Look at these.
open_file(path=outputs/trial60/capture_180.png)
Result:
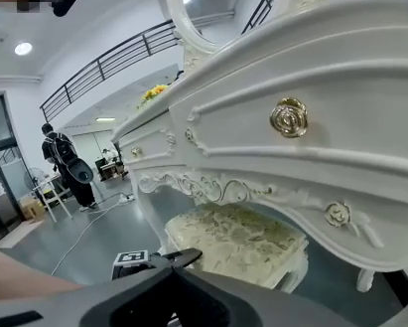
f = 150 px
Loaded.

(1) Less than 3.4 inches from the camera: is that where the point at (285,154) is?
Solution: No.
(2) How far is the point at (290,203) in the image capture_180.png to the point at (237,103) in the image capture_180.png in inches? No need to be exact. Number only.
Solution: 5
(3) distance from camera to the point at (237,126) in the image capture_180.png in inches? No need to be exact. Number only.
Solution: 7
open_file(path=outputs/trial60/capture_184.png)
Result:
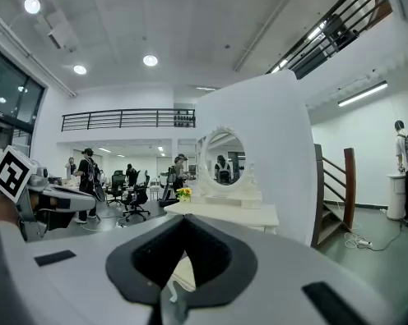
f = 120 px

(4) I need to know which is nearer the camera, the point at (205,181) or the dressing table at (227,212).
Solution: dressing table at (227,212)
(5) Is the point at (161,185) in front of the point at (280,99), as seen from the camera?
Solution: No.
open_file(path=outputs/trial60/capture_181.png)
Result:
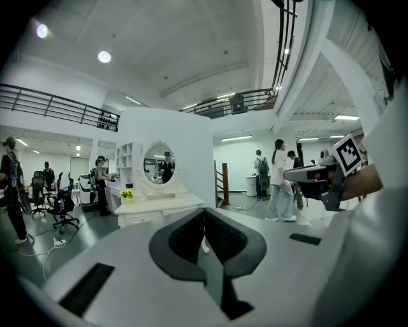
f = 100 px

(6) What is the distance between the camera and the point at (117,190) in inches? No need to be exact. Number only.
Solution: 69
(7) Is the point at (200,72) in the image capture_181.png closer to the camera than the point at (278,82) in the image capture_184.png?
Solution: No.
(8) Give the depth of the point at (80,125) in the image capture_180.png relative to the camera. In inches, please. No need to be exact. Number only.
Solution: 182
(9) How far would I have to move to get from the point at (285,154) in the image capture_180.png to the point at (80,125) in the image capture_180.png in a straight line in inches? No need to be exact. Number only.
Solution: 261
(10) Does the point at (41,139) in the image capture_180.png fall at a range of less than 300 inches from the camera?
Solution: Yes.
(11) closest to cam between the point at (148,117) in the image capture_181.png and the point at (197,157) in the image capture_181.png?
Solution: point at (197,157) in the image capture_181.png
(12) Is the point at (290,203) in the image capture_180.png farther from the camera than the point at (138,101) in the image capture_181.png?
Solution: No.
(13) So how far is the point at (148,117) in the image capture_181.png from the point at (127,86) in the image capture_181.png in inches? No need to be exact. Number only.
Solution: 138
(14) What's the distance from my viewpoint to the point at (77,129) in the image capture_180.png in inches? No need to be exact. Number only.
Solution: 185
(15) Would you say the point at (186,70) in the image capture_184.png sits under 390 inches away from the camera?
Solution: Yes.
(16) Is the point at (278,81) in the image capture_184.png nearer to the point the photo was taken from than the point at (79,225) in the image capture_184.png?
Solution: Yes.
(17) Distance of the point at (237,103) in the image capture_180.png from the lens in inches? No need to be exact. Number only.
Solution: 7
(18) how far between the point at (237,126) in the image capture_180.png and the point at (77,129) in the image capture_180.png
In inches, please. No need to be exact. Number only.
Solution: 266
